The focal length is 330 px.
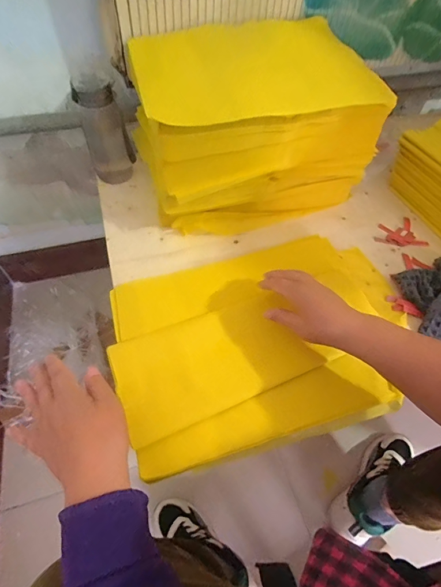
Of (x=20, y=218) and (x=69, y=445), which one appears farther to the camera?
(x=20, y=218)

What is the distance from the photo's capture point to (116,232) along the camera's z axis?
0.58 meters

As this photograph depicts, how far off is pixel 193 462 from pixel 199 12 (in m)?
0.70

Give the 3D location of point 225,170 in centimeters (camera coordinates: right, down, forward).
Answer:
(0.7, -18.6, 49.9)

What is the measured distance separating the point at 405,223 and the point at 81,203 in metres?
0.77

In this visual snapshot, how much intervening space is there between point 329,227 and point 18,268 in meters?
0.87

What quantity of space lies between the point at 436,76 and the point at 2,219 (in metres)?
1.19

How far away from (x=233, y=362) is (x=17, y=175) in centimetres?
71.1

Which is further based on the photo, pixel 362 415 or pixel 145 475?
pixel 362 415

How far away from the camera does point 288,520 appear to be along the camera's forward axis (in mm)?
685

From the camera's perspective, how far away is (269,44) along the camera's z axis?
1.934 feet

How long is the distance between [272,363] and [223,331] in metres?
0.08

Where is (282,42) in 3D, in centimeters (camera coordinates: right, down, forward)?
(11.0, -44.6, 58.6)

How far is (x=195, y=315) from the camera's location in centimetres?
46.4

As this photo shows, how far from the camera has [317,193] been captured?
598 millimetres

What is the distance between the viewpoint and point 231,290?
48.8cm

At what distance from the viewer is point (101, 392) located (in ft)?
1.04

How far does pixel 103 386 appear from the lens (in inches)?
12.76

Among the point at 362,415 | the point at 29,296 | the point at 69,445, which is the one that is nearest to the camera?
the point at 69,445

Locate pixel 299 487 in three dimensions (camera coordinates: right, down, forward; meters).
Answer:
(0.172, 0.423, 0.718)

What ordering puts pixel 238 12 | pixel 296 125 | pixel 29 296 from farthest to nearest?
pixel 29 296
pixel 238 12
pixel 296 125

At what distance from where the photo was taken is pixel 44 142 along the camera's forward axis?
732 millimetres

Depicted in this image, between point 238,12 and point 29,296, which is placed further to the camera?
point 29,296
